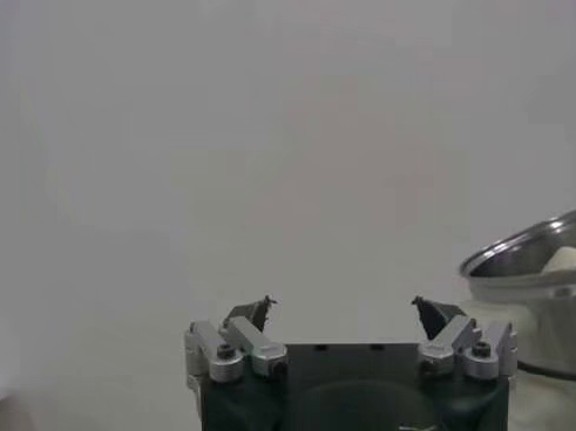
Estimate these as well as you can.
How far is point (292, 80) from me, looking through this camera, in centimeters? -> 60 centimeters
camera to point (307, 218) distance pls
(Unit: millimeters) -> 594 millimeters
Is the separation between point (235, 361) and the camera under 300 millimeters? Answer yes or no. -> yes
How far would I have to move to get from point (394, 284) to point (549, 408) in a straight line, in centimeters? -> 33 centimeters
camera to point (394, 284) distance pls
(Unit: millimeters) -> 584 millimeters
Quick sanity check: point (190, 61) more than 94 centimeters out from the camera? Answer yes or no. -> no
